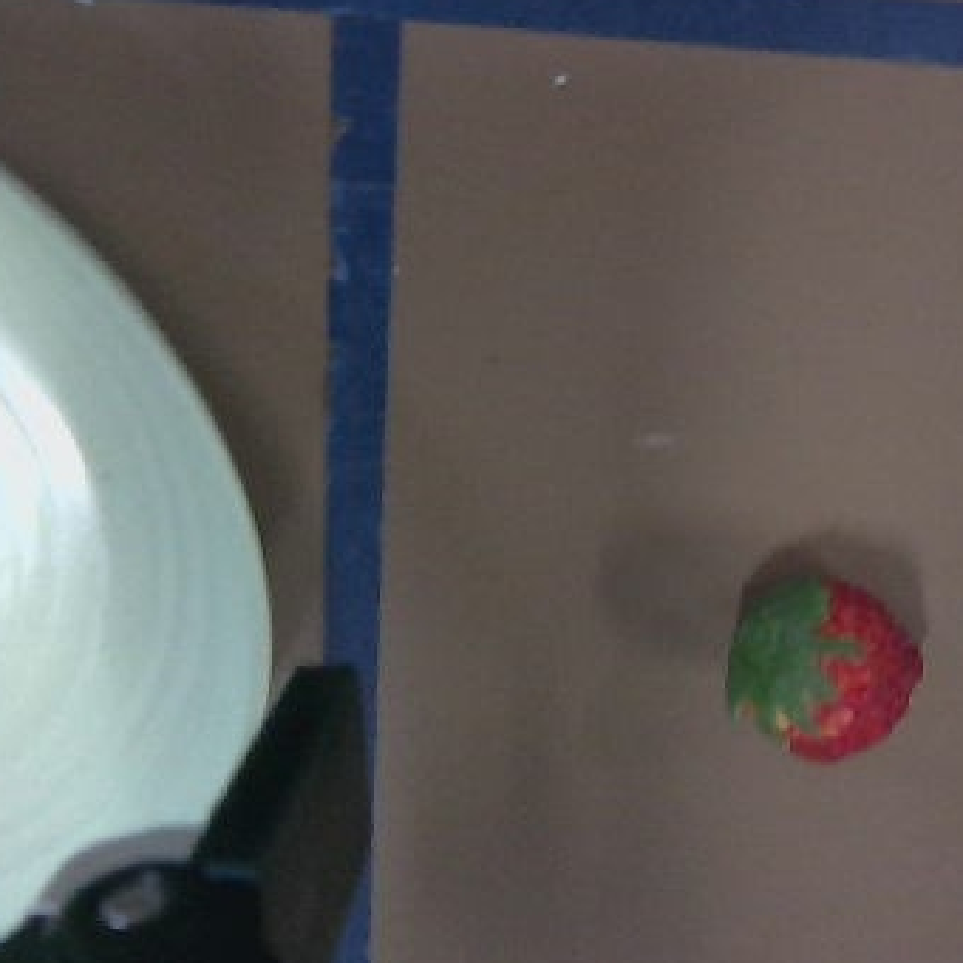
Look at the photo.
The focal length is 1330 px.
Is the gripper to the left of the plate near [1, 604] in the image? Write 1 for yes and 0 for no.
0

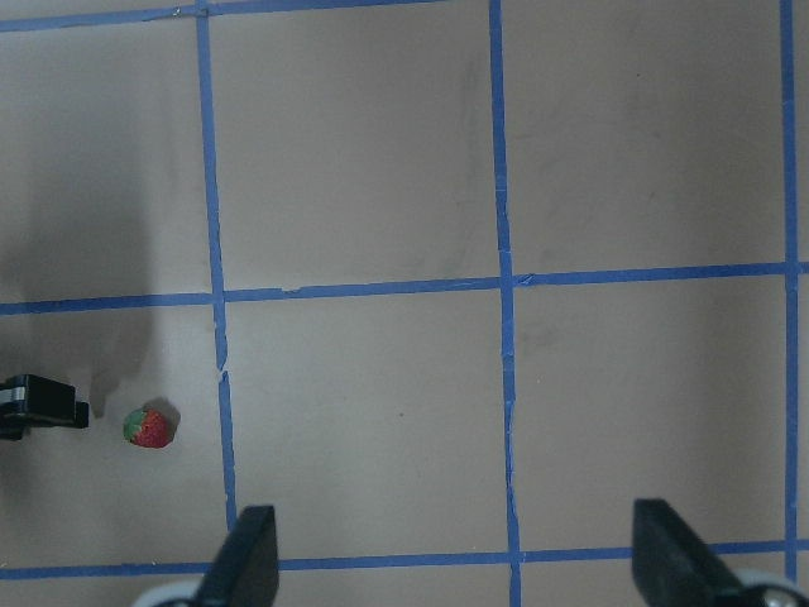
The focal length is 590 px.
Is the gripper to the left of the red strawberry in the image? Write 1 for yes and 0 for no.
0

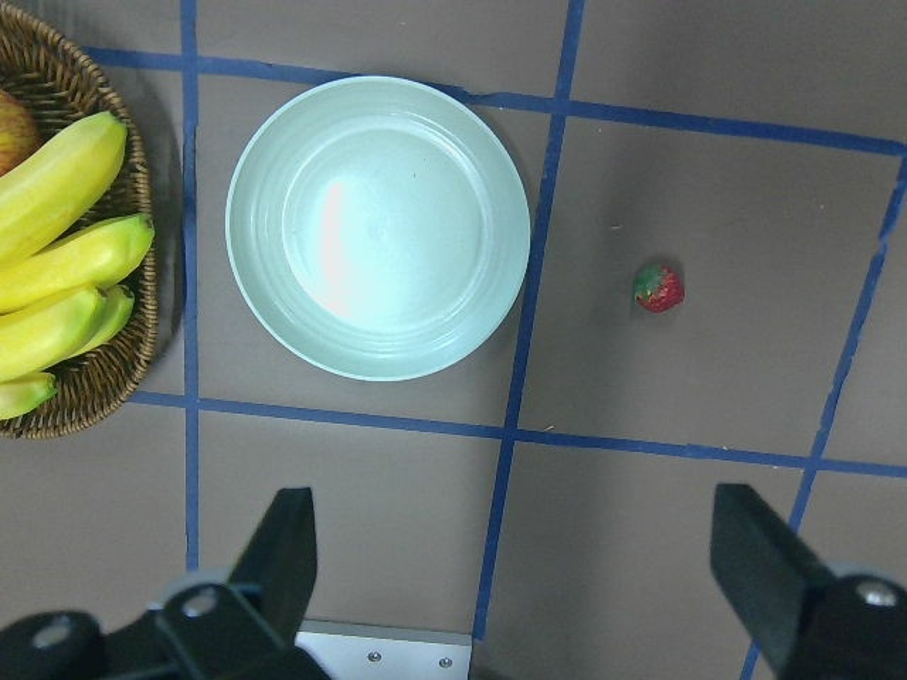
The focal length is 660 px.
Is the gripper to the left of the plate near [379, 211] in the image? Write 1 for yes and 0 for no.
0

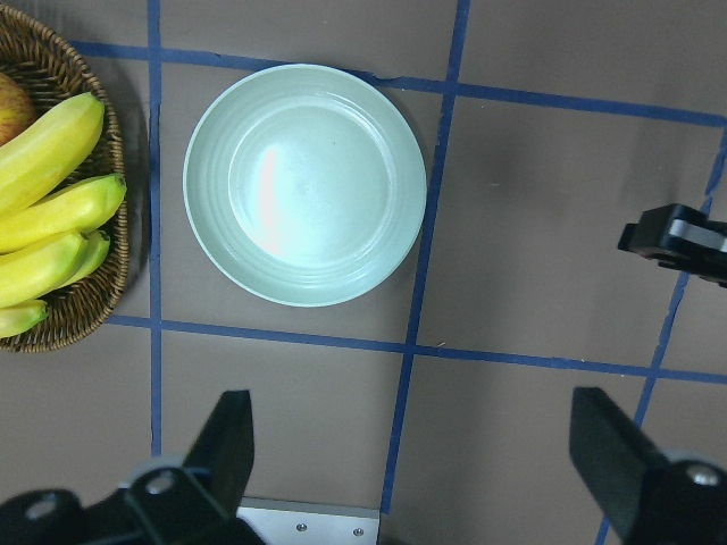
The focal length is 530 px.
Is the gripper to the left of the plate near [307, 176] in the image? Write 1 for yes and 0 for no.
0

